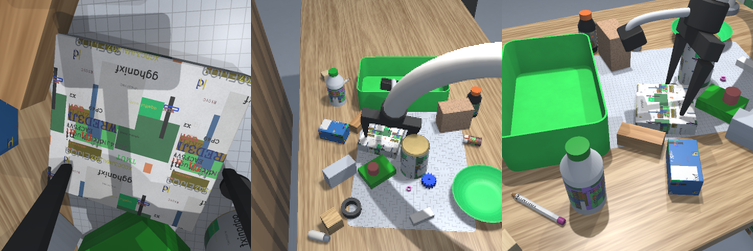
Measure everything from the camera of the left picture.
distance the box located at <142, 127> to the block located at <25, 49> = 0.09 m
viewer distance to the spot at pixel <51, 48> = 0.14 m
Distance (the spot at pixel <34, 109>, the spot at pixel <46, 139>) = 0.03 m
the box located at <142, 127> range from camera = 0.13 m
